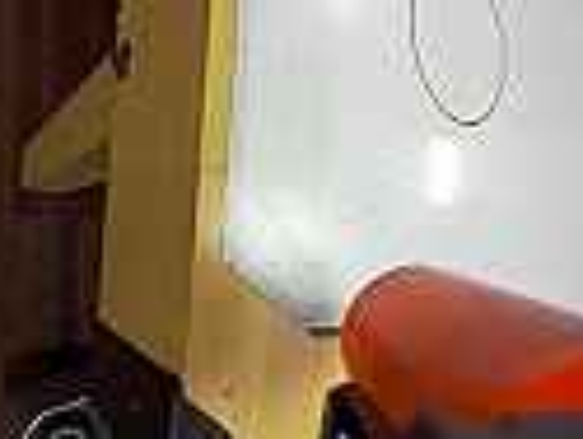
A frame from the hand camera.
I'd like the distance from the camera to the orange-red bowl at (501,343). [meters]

Approximately 0.14 m.

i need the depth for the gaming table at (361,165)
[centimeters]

Looks like 25 cm.

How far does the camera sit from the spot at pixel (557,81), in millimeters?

I'd estimate 416 mm.

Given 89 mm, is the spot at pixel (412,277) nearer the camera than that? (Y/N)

N

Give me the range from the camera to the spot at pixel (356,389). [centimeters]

The spot at pixel (356,389) sits about 15 cm away.

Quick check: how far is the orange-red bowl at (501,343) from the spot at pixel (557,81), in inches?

Best guess: 15 in.

